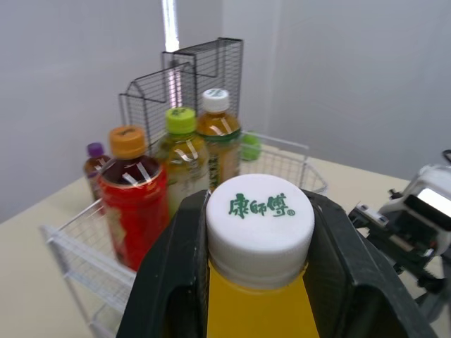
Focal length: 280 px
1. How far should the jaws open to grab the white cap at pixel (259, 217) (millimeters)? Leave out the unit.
28
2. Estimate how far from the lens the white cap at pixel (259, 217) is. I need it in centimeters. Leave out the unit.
7.6
